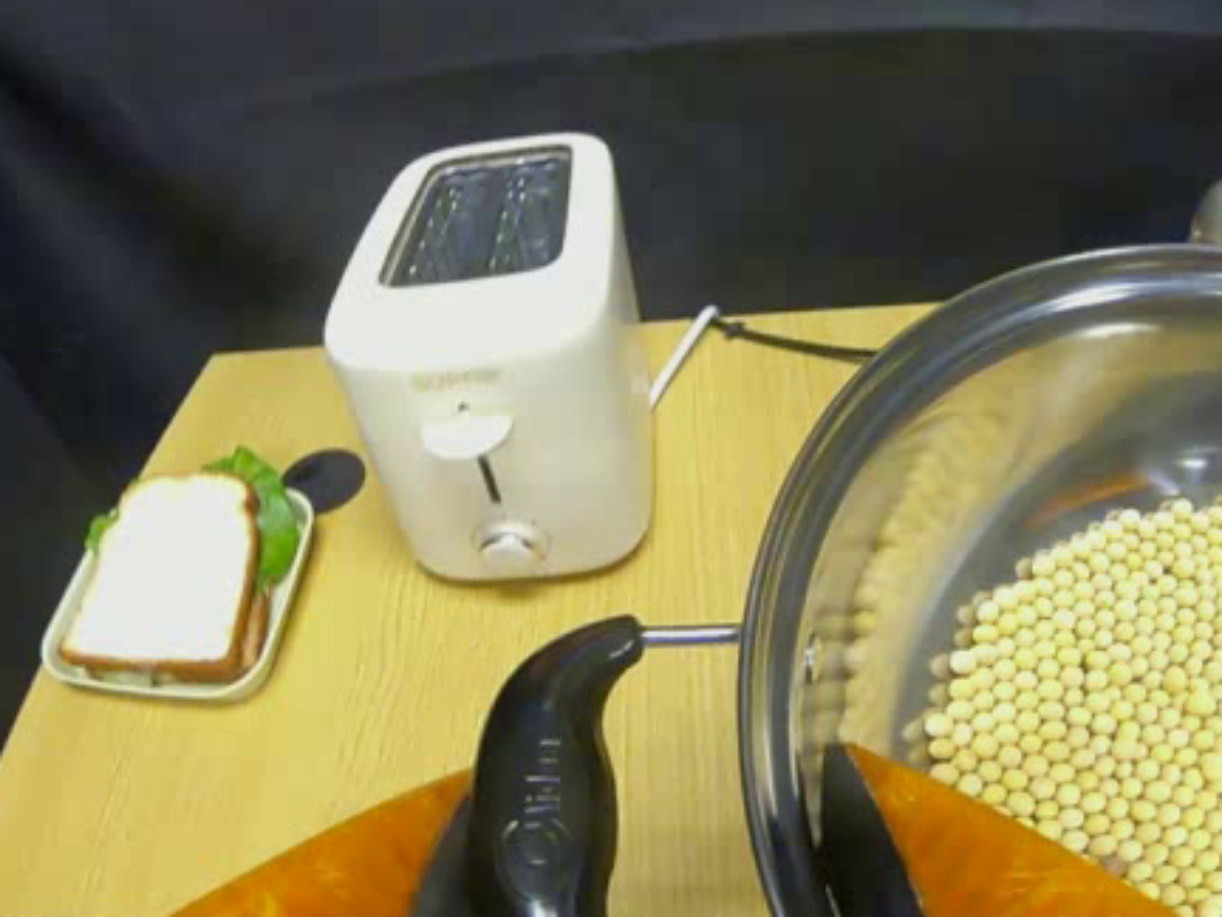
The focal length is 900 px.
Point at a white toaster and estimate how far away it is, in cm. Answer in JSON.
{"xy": [490, 358], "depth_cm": 33.5}
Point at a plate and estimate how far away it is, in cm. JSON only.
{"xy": [74, 660], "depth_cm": 34.1}
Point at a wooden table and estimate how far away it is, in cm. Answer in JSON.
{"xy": [244, 793], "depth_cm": 32.1}
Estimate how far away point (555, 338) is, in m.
0.34
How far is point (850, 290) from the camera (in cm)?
72.1
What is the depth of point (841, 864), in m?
0.11
